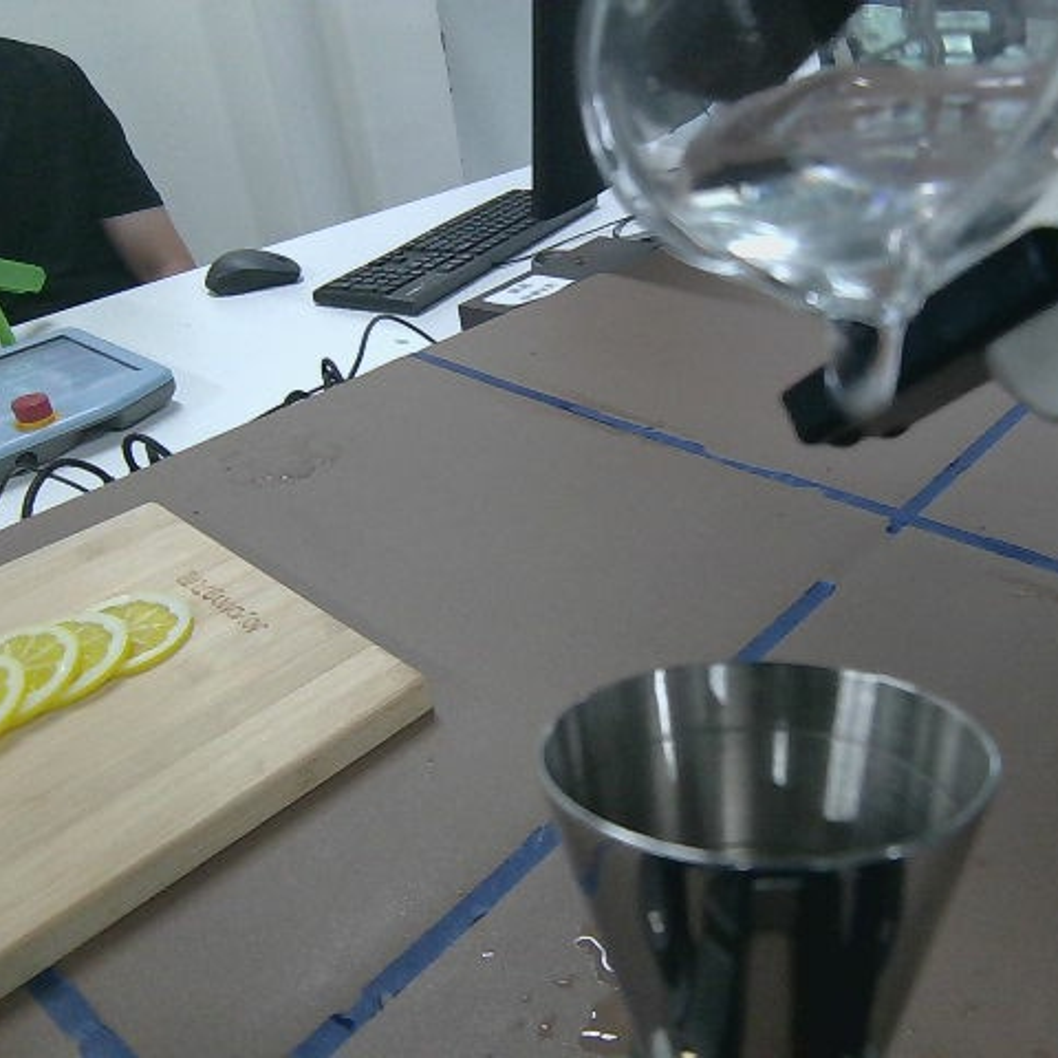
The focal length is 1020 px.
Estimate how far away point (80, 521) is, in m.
0.566
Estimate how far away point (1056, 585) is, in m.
0.471
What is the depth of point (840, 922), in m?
0.188
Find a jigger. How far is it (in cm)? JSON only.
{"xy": [823, 891], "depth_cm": 18.1}
